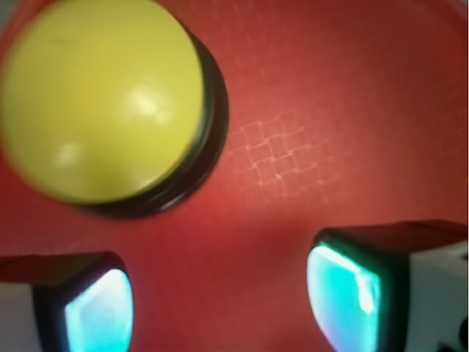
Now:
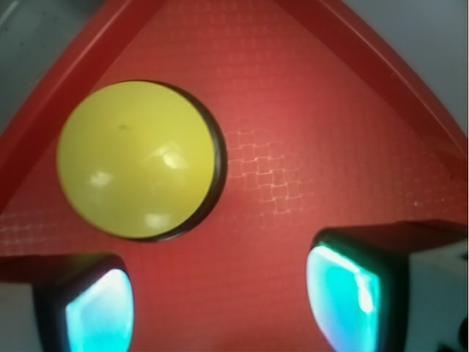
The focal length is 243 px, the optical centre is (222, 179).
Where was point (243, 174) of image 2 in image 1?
[252, 108]
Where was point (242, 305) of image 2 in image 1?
[295, 282]
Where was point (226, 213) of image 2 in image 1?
[242, 163]
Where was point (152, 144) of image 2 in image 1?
[109, 63]
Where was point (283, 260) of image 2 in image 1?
[335, 209]
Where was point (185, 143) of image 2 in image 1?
[153, 52]
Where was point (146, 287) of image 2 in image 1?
[160, 285]
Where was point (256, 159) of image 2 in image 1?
[263, 85]
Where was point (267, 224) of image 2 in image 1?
[300, 165]
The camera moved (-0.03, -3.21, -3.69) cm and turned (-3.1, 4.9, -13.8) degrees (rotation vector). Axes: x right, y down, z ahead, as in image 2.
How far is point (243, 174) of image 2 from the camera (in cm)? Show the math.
In image 1: (252, 108)
Lens distortion: small
Corrected for the turn = (252, 108) rotated by (3.1, -4.9, 13.8) degrees = (249, 101)
Disparity in y = 101 - 174 = -73 px
Pixels from centre = 101 - 179 = -78 px
Depth = (focal length · move down - pixels from centre · move ahead) / disparity = (243 · (-3.21) - (-78) · (-3.69)) / (-73) = (-780.03 - 287.82) / (-73) = -1067.85 / (-73) = 14.6 cm
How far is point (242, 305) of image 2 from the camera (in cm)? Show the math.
In image 1: (295, 282)
Lens distortion: small
Corrected for the turn = (295, 282) rotated by (3.1, -4.9, 13.8) degrees = (248, 277)
Disparity in y = 277 - 305 = -28 px
Pixels from centre = 277 - 179 = 98 px
Depth = (focal length · move down - pixels from centre · move ahead) / disparity = (243 · (-3.21) - 98 · (-3.69)) / (-28) = (-780.03 - (-361.62)) / (-28) = -418.41 / (-28) = 14.9 cm
